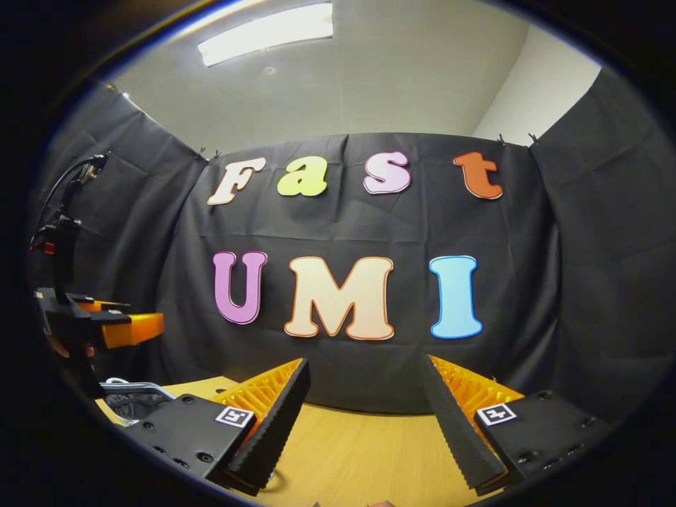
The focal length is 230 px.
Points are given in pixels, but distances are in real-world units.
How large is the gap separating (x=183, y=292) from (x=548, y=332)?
1562 millimetres

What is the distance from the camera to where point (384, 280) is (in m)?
0.707

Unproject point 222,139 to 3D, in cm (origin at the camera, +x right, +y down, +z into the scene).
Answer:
(-154.0, -164.2, 223.8)

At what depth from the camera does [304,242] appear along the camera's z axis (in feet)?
2.653

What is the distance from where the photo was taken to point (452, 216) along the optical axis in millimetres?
727

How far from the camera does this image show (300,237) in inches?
32.27

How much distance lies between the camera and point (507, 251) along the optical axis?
2.063 ft

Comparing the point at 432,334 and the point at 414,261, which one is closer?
the point at 432,334

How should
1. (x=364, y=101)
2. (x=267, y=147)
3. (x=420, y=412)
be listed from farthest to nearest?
(x=364, y=101) > (x=267, y=147) > (x=420, y=412)

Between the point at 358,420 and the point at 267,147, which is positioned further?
the point at 267,147

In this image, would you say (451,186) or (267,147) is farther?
(267,147)

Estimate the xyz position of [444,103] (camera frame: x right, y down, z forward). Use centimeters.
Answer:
(90.5, -159.4, 144.0)

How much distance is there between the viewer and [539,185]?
644 mm

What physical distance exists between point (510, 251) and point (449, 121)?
1884 millimetres

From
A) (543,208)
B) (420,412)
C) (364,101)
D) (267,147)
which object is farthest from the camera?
(364,101)

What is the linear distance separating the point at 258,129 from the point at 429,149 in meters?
2.139

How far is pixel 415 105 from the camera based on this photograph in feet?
5.140

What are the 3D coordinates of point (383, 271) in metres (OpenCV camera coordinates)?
(0.148, 0.067, 0.719)

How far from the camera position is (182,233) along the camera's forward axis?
0.970 metres

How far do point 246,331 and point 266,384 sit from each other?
2.423 feet

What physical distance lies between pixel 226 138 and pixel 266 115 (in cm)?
74.6

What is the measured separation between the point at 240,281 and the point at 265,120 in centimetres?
214.0

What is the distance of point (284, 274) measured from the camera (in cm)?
77.4
